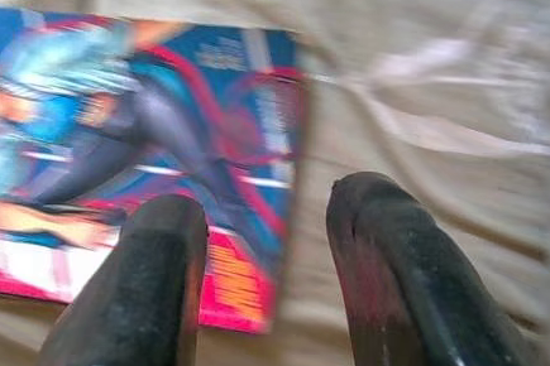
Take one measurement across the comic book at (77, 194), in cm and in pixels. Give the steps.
Physical span ≈ 14.8 cm
Edges: (61, 301), (106, 18)
Span in pixels = √((106 - 61)² + (301 - 18)²) = 287 px
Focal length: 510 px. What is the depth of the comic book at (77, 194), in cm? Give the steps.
Depth = focal length × physical span / span in pixels = 510 × 14.8 / 287 = 26.3 cm
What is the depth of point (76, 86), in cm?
26.2
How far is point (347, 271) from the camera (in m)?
0.093
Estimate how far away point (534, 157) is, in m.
0.246
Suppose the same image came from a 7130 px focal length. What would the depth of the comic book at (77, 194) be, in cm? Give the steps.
Depth = focal length × physical span / span in pixels = 7130 × 14.8 / 287 = 367.7 cm
